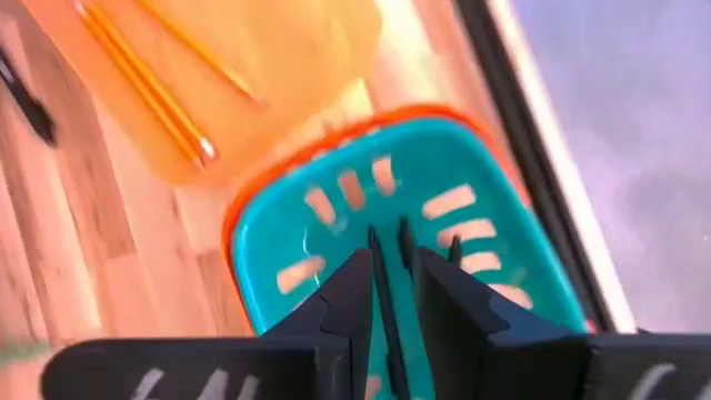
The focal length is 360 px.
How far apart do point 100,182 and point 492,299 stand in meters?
0.329

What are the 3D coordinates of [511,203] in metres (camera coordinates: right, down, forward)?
(0.085, 0.002, 0.205)

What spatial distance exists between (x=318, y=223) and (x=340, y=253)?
3.0cm

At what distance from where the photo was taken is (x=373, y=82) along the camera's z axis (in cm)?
29.4

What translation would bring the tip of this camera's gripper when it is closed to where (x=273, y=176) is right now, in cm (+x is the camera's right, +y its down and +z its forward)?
(-6.1, -3.2, 9.6)

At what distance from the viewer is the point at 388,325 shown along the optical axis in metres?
0.287

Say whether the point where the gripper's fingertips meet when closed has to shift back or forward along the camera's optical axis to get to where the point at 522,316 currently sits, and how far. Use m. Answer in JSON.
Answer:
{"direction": "back", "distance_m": 0.044}

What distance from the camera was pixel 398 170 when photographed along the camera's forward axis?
0.270 metres

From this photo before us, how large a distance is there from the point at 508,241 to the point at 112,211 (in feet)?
0.999

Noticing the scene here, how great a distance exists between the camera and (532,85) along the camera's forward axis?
0.290 metres

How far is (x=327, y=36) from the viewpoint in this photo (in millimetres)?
295

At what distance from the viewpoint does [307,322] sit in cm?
6.2

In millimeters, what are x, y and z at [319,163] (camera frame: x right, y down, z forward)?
(-24, -20, 203)

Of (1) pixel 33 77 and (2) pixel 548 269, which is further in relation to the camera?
(1) pixel 33 77

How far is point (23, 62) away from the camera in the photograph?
298 millimetres

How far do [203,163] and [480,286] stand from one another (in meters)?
0.268

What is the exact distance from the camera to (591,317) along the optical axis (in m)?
0.261

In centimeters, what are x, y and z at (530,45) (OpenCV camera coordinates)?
(14.6, -13.4, 31.0)

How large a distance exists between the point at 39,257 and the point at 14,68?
0.159 meters

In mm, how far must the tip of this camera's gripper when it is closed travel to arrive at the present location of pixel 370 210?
179

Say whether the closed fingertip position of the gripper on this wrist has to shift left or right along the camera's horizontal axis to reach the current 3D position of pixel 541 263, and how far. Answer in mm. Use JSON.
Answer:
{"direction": "right", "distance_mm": 92}

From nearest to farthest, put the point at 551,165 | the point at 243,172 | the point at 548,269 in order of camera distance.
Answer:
1. the point at 548,269
2. the point at 551,165
3. the point at 243,172

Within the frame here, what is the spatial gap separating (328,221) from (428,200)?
3.19 inches

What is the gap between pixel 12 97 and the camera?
0.973ft

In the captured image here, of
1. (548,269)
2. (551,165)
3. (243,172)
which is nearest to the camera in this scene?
(548,269)

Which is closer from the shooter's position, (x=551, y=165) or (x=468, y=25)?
(x=551, y=165)

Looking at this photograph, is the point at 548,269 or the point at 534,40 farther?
the point at 534,40
